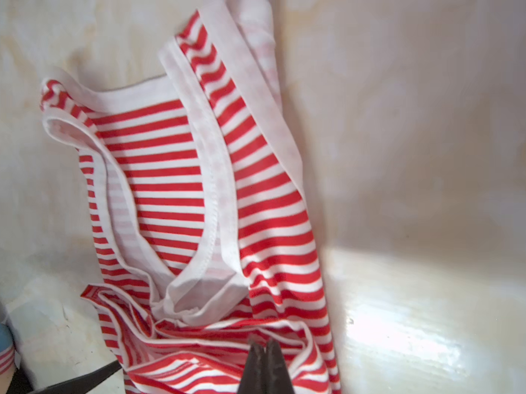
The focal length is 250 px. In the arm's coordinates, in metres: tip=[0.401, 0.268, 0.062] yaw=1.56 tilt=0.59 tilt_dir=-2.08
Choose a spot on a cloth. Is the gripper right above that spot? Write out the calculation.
Cloth: pixel (165, 185)
Spot straight below the gripper: (301, 305)
Gap right in the image ≈ -0.099 m
Gap up in the image ≈ 0.052 m
Image right, in the arm's axes = (cos(yaw), sin(yaw)) = (cos(1.56), sin(1.56)) = (0.011, 1.000)
Image up, in the arm's axes = (-sin(yaw), cos(yaw)) = (-1.000, 0.011)
Move = gap right × image right + gap up × image up = -0.099 × (0.011, 1.000) + 0.052 × (-1.000, 0.011) = (-0.053, -0.098) m
New position = tip + move = (0.401, 0.268) + (-0.053, -0.098) = (0.348, 0.170) m
Length of the move = √((-0.053)² + (-0.098)²) = 0.111 m
Lined up (within 0.02 m)? 0.111 ≥ 0.02, so no
